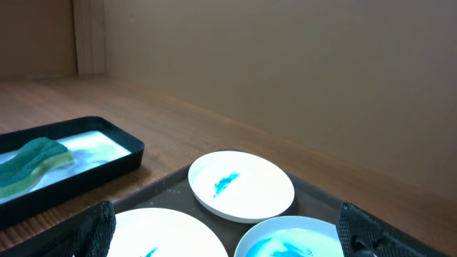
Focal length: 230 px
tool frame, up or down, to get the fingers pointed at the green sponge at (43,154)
down
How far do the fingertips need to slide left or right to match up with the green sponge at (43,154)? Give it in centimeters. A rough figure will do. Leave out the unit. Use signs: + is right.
-29
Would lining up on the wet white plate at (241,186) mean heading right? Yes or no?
Yes
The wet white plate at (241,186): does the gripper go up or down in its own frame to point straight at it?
down
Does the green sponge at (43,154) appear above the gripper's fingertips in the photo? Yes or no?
Yes
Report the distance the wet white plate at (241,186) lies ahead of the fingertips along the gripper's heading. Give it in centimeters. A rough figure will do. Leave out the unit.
26
